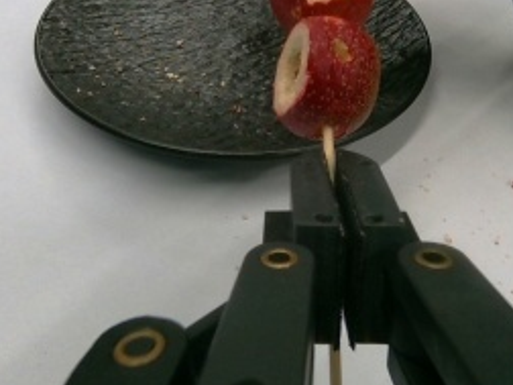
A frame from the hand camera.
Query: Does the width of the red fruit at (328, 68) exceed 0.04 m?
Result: no
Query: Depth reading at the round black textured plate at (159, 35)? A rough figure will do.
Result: Depth: 0.25 m.
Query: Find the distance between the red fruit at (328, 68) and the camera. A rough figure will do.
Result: 0.10 m.
